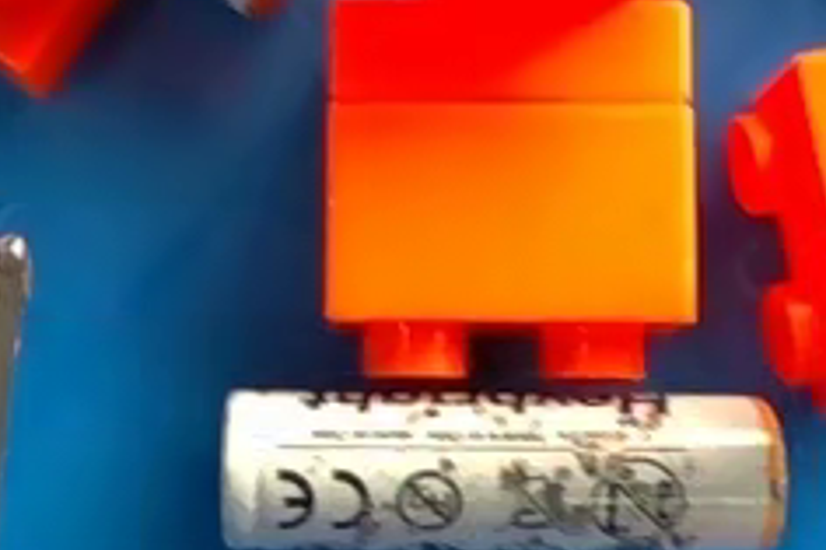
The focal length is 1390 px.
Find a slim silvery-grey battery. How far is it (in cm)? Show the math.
Pixel: (505, 471)
Endpoints: (221, 471), (785, 476)
Apparent size = √((785 - 221)² + (476 - 471)²) = 564 px
Physical size ≈ 4.7 cm
Distance = focal length × physical size / apparent size = 1390 × 4.7 / 564 = 11.6 cm
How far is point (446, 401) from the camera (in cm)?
12.0
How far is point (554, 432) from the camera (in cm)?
11.6
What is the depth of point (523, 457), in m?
0.115
